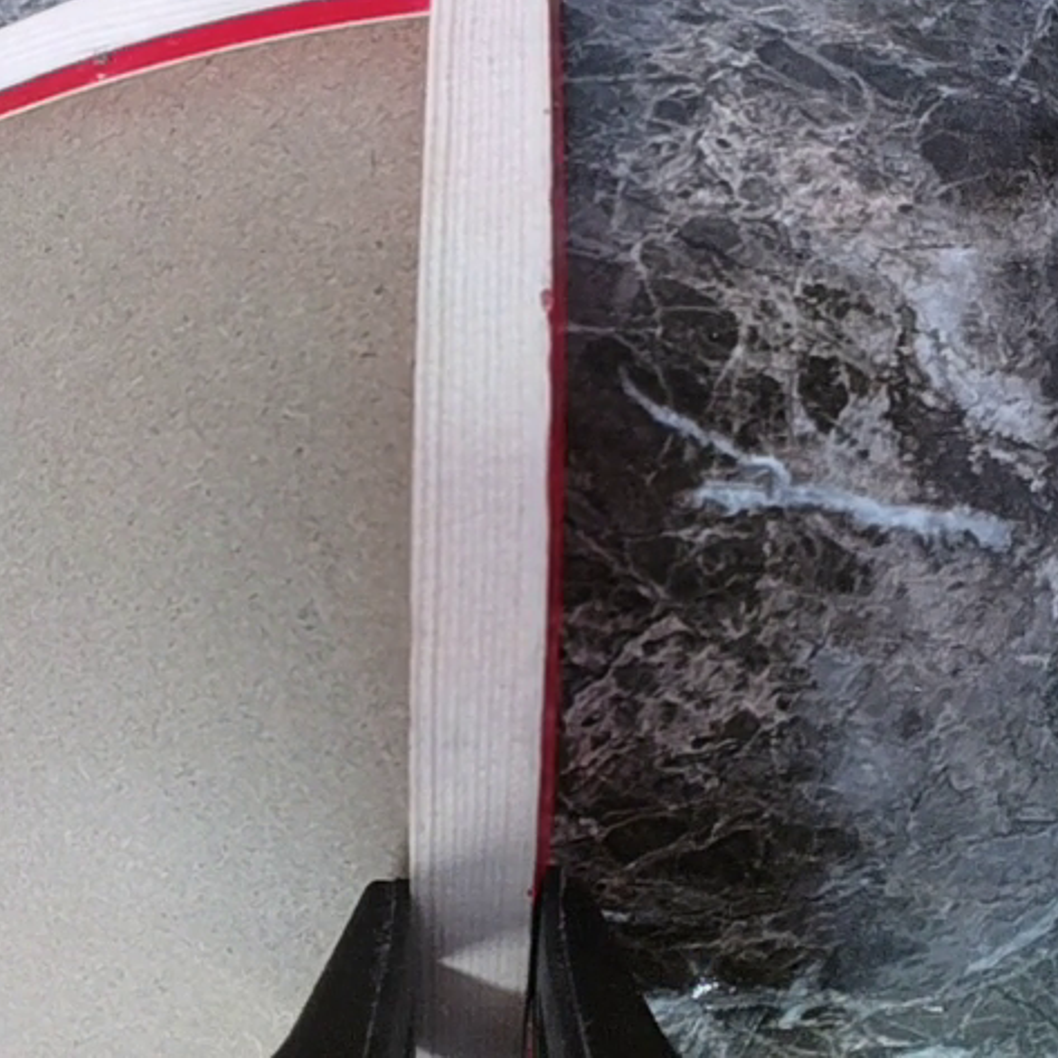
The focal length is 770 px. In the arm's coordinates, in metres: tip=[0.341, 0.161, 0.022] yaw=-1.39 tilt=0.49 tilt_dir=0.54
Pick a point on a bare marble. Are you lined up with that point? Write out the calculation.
Bare marble: pixel (886, 638)
Spot straight below the gripper: (486, 883)
Gap right in the image ~ 0.056 m
Gap up in the image ~ 0.035 m
Image right, in the arm's axes = (cos(yaw), sin(yaw)) = (cos(-1.39), sin(-1.39)) = (0.180, -0.984)
Image up, in the arm's axes = (-sin(yaw), cos(yaw)) = (0.984, 0.180)
Move = gap right * image right + gap up * image up = 0.056 * (0.180, -0.984) + 0.035 * (0.984, 0.180) = (0.045, -0.049) m
Goal = tip + move = (0.341, 0.161) + (0.045, -0.049) = (0.386, 0.112) m
Distance to move = sqrt(0.045**2 + (-0.049)**2) = 0.067 m
Lined up (within 0.02 m)? 0.067 >= 0.02, so no
